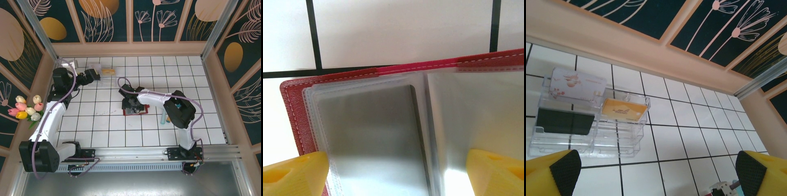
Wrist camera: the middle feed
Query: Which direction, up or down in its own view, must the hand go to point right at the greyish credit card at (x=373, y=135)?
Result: up
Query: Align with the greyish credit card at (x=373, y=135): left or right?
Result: left
